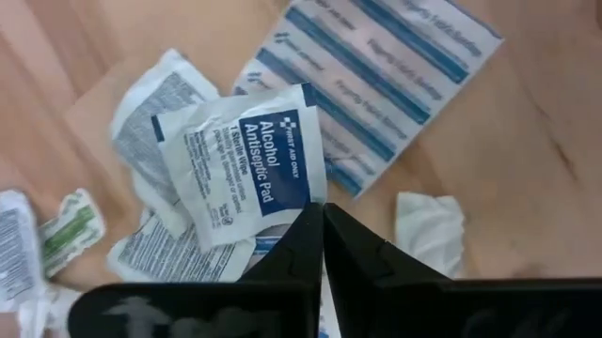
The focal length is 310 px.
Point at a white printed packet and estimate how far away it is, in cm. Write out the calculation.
Location: (241, 142)
Endpoints: (230, 98), (265, 228)
Size in the image = sqrt((265 - 230)^2 + (228 - 98)^2) = 135 px
Physical size: about 4.9 cm
Depth = focal length * physical size / size in the image = 310 * 4.9 / 135 = 11.3 cm
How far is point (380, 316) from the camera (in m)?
0.055
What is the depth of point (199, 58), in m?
0.110
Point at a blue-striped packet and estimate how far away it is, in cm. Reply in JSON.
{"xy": [388, 54], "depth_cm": 9.6}
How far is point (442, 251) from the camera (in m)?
0.105
